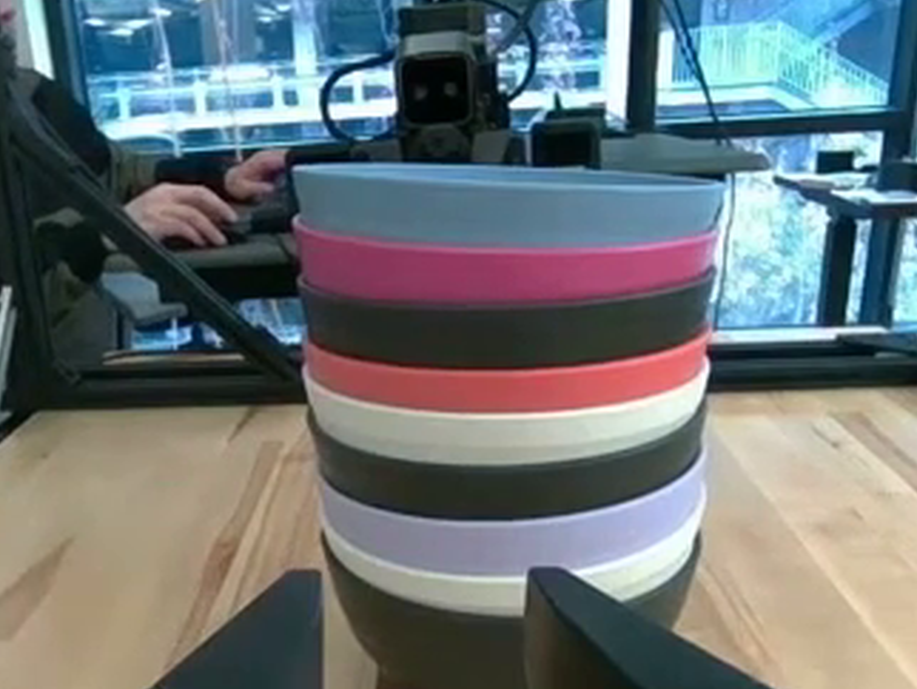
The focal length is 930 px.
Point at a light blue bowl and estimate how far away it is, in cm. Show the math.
Pixel: (459, 206)
Edge pixels: (299, 202), (718, 212)
Apparent size = √((718 - 299)² + (212 - 202)²) = 419 px
Real size ≈ 13.3 cm
Distance from the camera = focal length · real size / apparent size = 930 · 13.3 / 419 = 29.5 cm
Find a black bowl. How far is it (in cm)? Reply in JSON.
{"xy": [454, 656], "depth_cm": 33.0}
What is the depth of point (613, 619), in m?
0.090
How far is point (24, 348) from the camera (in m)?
0.777
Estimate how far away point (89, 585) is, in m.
0.506
